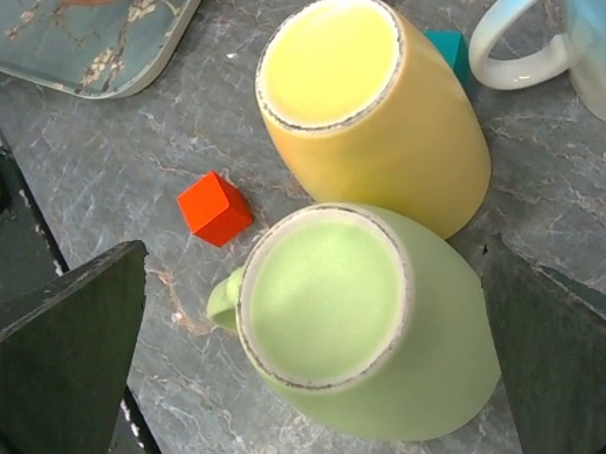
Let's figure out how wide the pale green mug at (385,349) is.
That'd be about 2.7 inches.

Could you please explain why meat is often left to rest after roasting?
Resting helps the meat keep more of its juices when it is sliced.

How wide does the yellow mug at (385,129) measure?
Something like 2.8 inches.

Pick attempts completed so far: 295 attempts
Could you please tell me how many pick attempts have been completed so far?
So far, 295 pick attempts have been completed.

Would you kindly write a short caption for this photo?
Upturned mugs and small coloured blocks are scattered across a grey countertop.

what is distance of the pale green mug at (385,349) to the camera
Estimated at 6.3 inches.

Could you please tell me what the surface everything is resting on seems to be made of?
It seems to be made of stone, or a material patterned to look like marble.

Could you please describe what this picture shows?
A gripper's dark fingers frame an upturned green mug and an upturned yellow mug on a grey veined surface, with a red-orange cube, a teal block, part of a pale blue mug and the corner of a patterned tray nearby.

